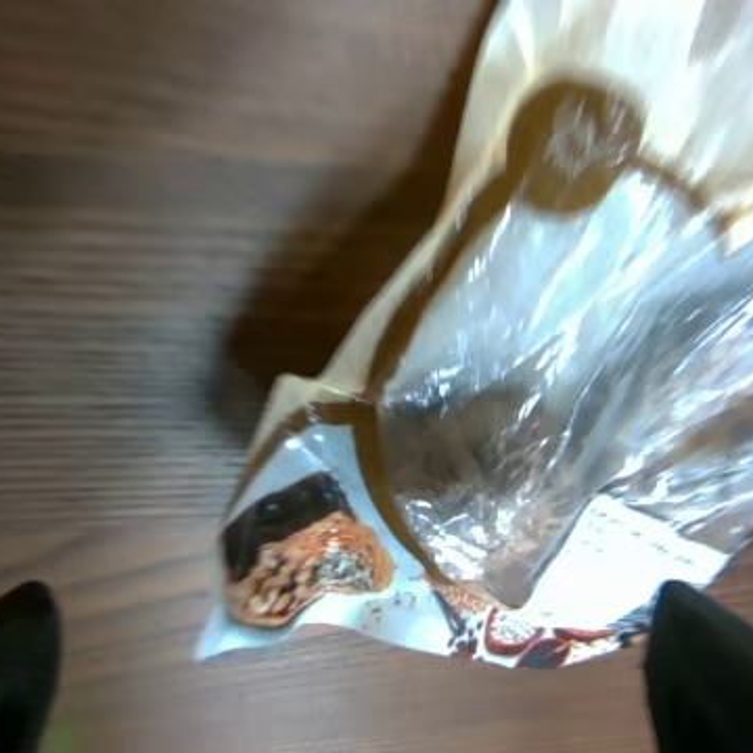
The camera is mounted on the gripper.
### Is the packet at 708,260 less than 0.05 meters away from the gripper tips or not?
no

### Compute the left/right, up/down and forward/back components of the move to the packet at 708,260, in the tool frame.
right 0.070 meters, up 0.036 meters, forward 0.055 meters

